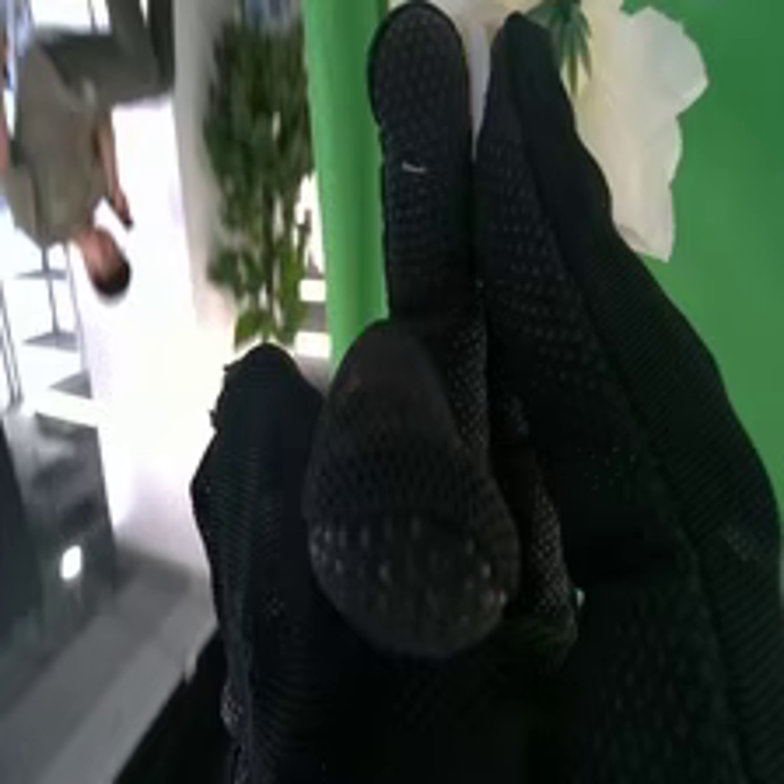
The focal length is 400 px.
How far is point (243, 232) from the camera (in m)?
2.639
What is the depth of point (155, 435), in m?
2.766
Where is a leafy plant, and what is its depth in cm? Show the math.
Pixel: (257, 127)
Edges: (217, 184), (301, 180)
Apparent span = sqrt((301 - 217)^2 + (184 - 180)^2) = 84 px
Physical span: about 53.7 cm
Distance = focal length * physical span / apparent span = 400 * 53.7 / 84 = 255.7 cm
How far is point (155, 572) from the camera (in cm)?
287.9
